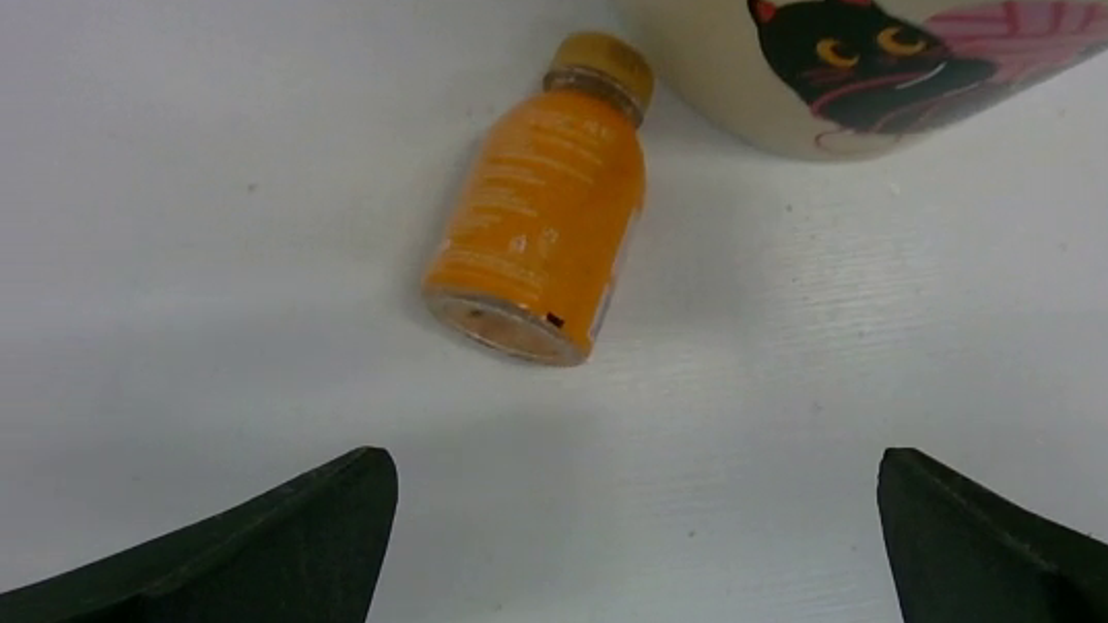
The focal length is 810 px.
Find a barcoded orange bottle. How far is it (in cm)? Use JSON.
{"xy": [520, 277], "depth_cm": 25.3}
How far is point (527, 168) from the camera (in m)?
0.26
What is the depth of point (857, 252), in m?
0.36
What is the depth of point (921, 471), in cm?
12.8
